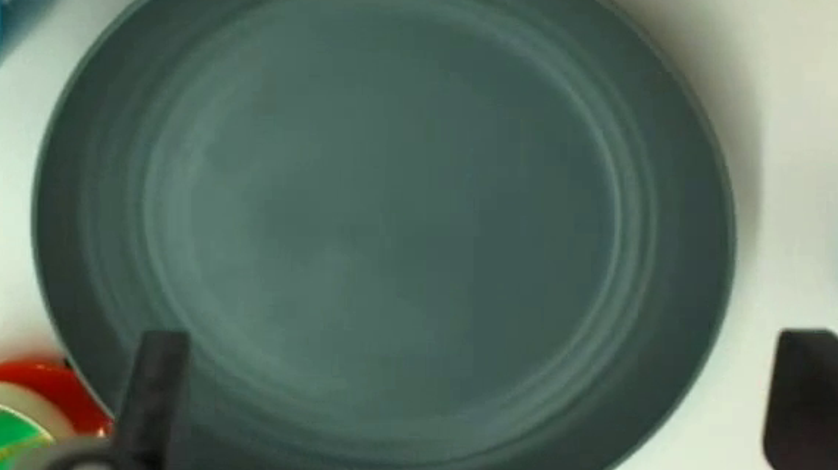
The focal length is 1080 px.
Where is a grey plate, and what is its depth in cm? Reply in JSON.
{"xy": [381, 182], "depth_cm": 40.7}
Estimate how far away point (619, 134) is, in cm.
37.8
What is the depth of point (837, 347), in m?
0.145
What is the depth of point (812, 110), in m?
0.383
